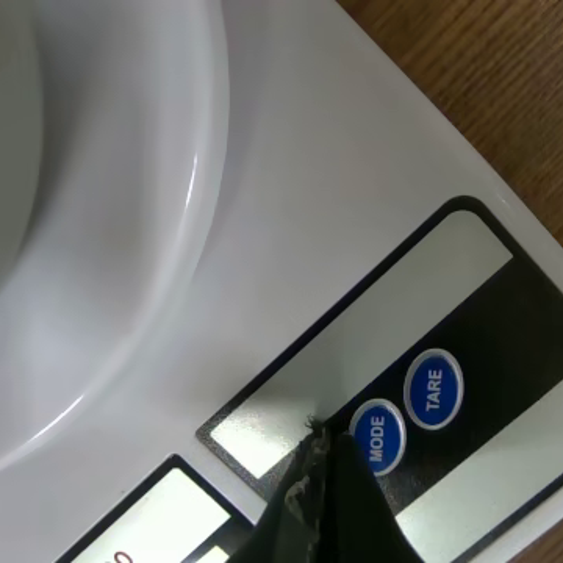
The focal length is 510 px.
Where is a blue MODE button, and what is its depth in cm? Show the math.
Position in the image: (376, 424)
Endpoints: (364, 404), (398, 463)
Span in the image = √((398 − 364)² + (463 − 404)²) = 68 px
Physical span ≈ 1.3 cm
Distance from the camera = focal length × physical span ÷ span in the image = 510 × 1.3 ÷ 68 = 9.8 cm
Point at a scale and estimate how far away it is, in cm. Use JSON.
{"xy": [387, 274], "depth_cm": 9.2}
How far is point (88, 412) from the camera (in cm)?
9.8
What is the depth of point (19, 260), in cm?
8.1
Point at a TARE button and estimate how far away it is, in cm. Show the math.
Position in the image: (435, 382)
Endpoints: (433, 349), (433, 429)
Span in the image = 429 − 349 = 80 px
Physical span ≈ 1.6 cm
Distance from the camera = focal length × physical span ÷ span in the image = 510 × 1.6 ÷ 80 = 10.2 cm
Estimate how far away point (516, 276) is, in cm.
9.1
